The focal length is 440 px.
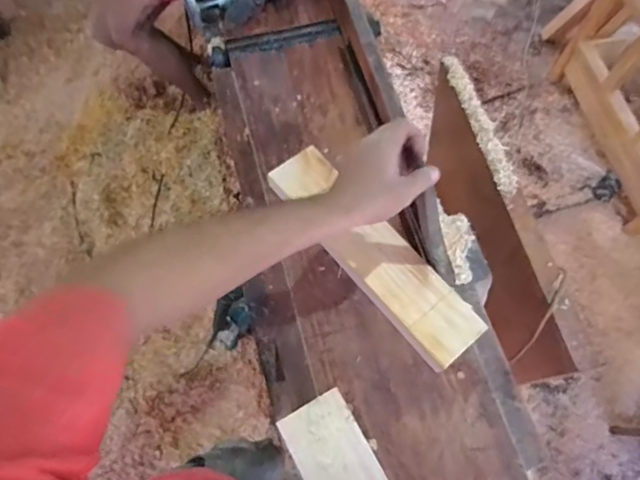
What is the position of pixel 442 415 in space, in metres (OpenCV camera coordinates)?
(0.210, 0.301, 0.750)

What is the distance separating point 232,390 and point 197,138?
0.834 m

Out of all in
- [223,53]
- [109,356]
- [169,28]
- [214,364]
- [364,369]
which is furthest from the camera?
[169,28]

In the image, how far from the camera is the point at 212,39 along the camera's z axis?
3.671ft

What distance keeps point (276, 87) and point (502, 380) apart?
78.5cm

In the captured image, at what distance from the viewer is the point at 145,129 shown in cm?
154.2

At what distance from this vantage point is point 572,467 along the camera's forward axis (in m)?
1.863

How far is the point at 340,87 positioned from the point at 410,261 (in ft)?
1.541

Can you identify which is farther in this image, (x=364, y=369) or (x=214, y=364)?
(x=214, y=364)

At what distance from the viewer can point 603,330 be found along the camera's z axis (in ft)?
6.683

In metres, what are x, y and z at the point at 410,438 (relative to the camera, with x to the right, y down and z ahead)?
(0.152, 0.334, 0.737)

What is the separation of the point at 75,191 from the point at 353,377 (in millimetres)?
1251

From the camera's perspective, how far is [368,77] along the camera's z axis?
954mm

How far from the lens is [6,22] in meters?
1.928

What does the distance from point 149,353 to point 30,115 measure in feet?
3.702

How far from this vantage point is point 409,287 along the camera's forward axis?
78.1cm

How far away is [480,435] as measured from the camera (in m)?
0.733

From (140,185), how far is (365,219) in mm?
1274

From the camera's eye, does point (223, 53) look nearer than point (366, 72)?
No

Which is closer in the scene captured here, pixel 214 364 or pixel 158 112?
pixel 214 364

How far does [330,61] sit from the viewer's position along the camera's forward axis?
1.056m

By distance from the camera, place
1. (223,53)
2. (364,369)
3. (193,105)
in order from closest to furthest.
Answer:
1. (364,369)
2. (223,53)
3. (193,105)

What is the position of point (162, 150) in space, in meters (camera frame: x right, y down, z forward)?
(-0.524, -0.297, 1.459)
